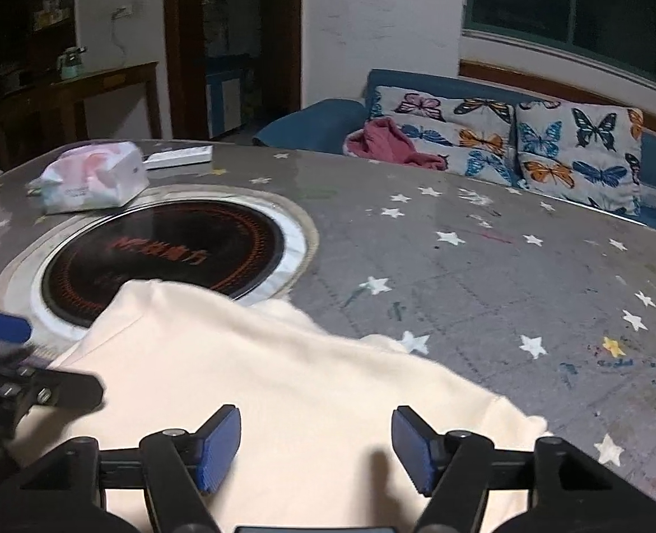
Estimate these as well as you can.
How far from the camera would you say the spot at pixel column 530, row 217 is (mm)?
451 millimeters
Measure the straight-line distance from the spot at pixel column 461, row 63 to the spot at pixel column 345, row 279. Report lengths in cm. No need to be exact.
199 centimeters
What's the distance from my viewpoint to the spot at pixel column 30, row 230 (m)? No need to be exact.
0.41 meters
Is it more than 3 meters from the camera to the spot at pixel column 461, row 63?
nope
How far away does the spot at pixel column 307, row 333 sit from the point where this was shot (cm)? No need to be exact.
23 centimeters
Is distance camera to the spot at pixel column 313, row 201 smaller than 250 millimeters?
nope
